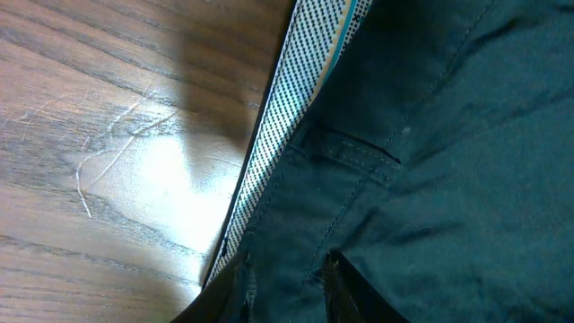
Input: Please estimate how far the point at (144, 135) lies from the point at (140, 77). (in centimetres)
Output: 2.3
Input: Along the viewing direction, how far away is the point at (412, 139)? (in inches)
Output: 5.2
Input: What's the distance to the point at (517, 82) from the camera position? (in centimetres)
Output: 13.3
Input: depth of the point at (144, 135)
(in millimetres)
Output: 115
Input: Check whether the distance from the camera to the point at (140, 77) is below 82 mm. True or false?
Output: False
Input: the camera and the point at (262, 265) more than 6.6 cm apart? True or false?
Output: True
